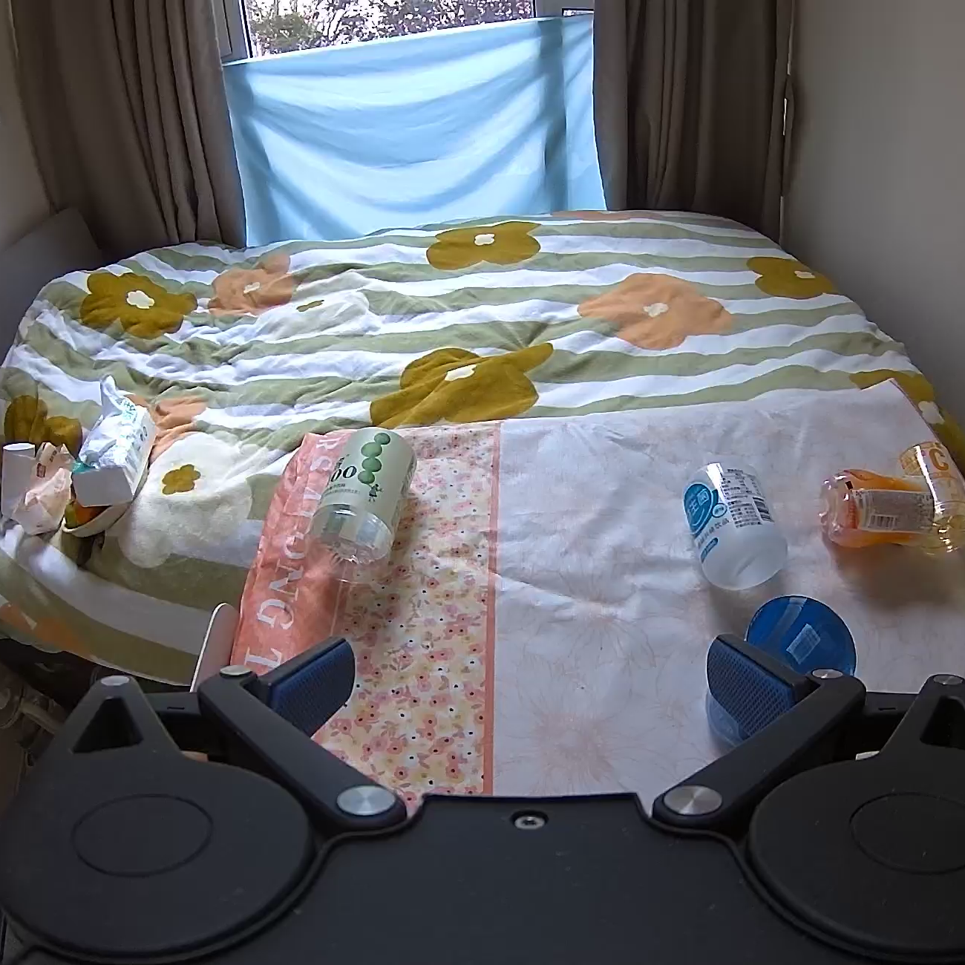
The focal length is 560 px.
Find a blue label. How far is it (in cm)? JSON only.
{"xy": [735, 528], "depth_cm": 33.5}
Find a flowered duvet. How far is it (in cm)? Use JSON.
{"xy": [468, 312], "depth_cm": 99.3}
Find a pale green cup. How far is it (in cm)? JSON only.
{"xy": [364, 498], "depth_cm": 36.7}
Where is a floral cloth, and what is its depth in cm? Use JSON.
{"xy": [616, 594], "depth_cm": 37.5}
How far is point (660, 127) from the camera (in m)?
1.238
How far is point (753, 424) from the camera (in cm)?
48.5
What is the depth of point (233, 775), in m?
0.060
